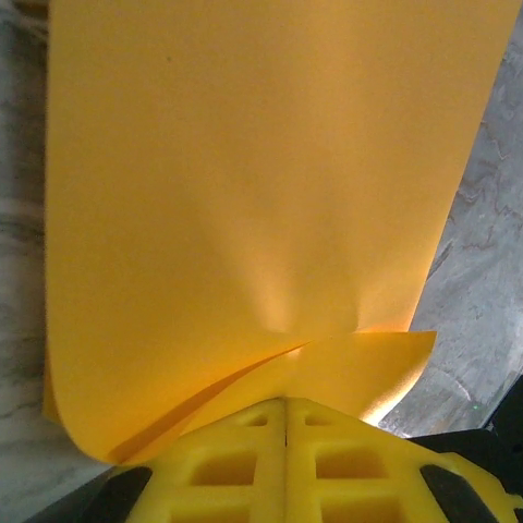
For a straight-on approach to the main sheet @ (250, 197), what lateral and vertical repositioning does the gripper need first? Reply in plain English.
=> Move 0.5 cm to the left and 5.2 cm up to align with the main sheet.
How far away does the main sheet sit from the point where this was shot? Reply in plain English.
=> It's about 6.6 cm away.
